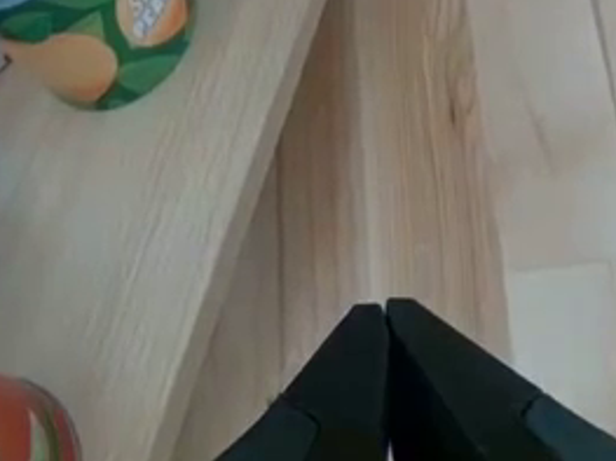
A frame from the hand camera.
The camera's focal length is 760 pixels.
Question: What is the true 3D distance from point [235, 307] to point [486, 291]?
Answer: approx 86 millimeters

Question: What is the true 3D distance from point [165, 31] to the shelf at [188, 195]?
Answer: approx 56 millimeters

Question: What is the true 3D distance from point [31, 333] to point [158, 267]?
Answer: approx 45 millimeters

